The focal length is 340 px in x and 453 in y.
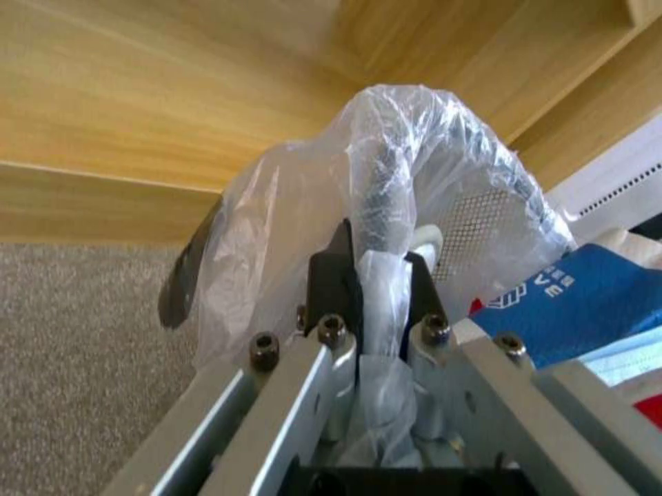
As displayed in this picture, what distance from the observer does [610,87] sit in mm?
406

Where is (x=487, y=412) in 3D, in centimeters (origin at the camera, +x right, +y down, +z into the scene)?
(3.7, 2.9, 7.9)

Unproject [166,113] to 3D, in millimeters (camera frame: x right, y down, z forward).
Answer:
(-154, -94, 308)

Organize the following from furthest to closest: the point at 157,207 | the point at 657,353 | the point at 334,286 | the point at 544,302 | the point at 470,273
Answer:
the point at 157,207, the point at 470,273, the point at 544,302, the point at 657,353, the point at 334,286

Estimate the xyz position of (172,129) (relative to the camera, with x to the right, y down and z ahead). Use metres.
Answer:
(-0.148, -0.083, 0.307)

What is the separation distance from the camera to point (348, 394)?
98 millimetres

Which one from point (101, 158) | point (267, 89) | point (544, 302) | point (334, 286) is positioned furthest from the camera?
point (267, 89)

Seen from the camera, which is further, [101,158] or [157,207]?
[157,207]

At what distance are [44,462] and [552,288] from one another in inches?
14.05

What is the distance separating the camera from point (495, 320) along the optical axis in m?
0.185

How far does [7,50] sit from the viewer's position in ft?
0.795

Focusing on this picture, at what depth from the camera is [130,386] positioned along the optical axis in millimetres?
293

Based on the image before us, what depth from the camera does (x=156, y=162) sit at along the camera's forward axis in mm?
285

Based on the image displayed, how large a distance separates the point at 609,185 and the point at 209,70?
1.185m

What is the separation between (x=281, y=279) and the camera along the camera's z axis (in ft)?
0.477

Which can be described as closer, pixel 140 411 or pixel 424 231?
pixel 424 231

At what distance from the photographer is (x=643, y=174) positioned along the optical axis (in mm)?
962

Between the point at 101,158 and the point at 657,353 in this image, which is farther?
the point at 101,158

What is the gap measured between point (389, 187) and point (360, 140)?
0.018 metres

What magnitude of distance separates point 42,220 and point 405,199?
1.010 feet

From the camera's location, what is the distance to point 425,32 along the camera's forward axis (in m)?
0.507

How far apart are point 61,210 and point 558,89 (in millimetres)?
510
